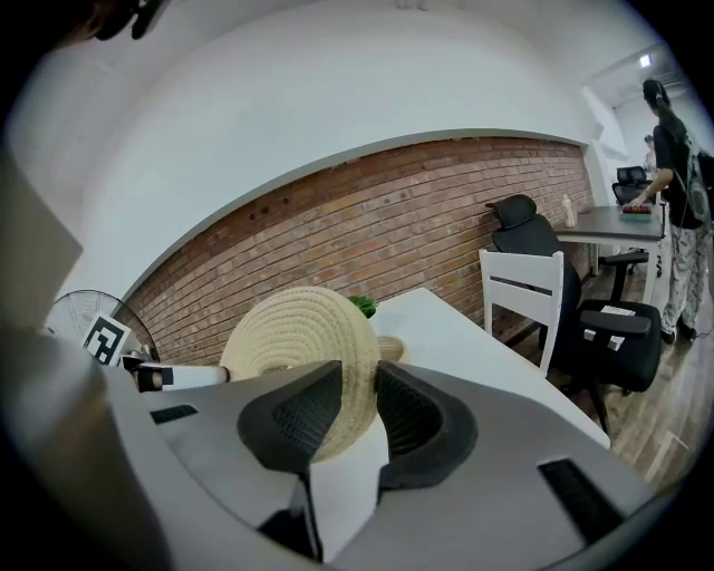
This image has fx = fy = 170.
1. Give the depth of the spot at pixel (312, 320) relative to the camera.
The camera is 13.3cm from the spot at pixel (312, 320).
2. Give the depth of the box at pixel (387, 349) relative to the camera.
The camera is 36.7cm from the box at pixel (387, 349).
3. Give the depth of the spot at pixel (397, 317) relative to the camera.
The camera is 62.4cm from the spot at pixel (397, 317).
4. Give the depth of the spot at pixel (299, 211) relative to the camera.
The camera is 76.1cm from the spot at pixel (299, 211).
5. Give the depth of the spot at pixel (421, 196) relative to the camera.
The camera is 77.0cm from the spot at pixel (421, 196).
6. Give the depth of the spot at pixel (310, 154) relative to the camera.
The camera is 58.9cm from the spot at pixel (310, 154).
